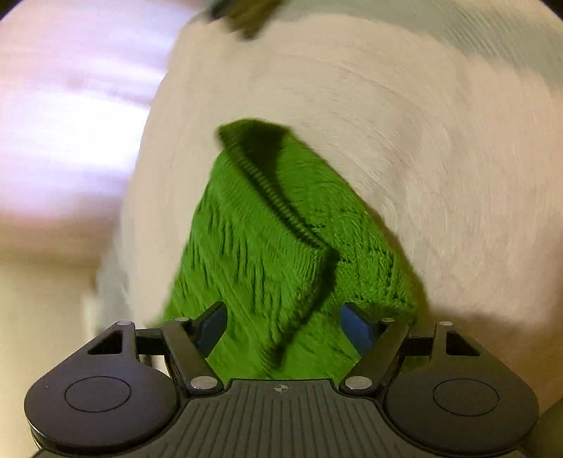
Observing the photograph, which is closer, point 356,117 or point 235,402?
point 235,402

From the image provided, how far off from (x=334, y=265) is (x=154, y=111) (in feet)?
3.124

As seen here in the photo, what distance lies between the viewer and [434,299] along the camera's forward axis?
122 mm

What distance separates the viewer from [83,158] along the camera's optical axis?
128.7 centimetres

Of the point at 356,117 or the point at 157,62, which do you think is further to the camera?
the point at 157,62

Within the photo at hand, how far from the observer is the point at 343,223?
173mm

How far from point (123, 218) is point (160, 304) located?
28.36 inches

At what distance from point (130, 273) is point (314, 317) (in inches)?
31.88

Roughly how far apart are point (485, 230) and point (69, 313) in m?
2.260

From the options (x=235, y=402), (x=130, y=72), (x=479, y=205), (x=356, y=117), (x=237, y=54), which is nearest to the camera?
(x=235, y=402)

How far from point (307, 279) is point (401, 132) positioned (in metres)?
0.117

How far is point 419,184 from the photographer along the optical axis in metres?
0.135

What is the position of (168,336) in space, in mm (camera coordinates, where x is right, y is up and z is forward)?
(-39, -32, 79)

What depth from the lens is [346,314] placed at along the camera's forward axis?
12.1 centimetres

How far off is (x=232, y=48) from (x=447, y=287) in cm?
48.1

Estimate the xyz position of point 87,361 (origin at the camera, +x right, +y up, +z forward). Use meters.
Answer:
(-0.057, -0.034, 0.055)

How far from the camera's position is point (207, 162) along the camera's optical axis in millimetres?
371

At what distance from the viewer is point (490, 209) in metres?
0.100

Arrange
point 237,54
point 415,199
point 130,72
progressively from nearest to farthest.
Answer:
point 415,199 → point 237,54 → point 130,72

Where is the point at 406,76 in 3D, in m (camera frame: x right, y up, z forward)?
(0.086, 0.117, 0.139)

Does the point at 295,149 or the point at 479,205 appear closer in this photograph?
the point at 479,205

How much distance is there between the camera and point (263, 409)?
0.049 meters

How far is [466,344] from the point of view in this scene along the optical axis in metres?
0.068
